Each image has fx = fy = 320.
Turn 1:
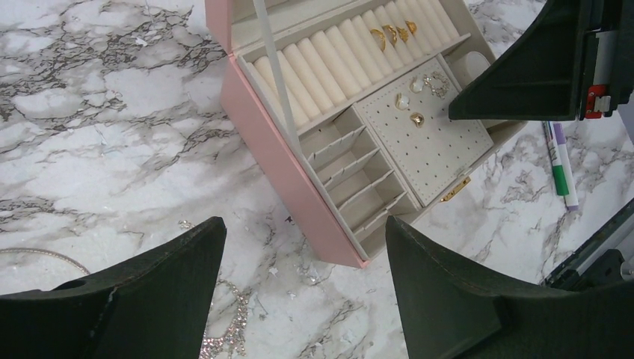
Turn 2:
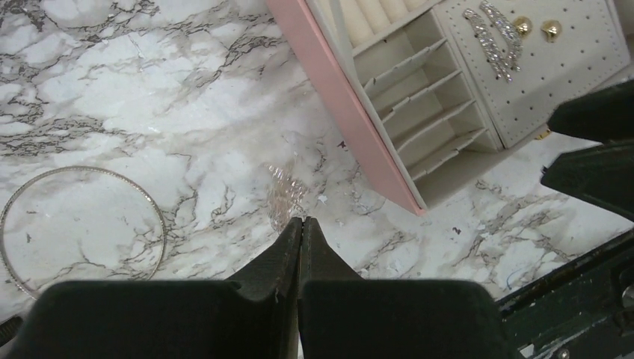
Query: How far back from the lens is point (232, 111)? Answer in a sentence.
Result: Point (232, 111) has a depth from the camera of 24.2 centimeters.
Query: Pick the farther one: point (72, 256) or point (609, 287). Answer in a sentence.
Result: Looking at point (72, 256) and point (609, 287), the one further back is point (609, 287).
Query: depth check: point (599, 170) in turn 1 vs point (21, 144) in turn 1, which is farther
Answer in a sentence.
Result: When point (599, 170) in turn 1 and point (21, 144) in turn 1 are compared by camera distance, the farther is point (599, 170) in turn 1.
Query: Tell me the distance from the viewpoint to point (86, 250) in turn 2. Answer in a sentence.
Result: The distance from the camera to point (86, 250) in turn 2 is 23.9 centimeters.
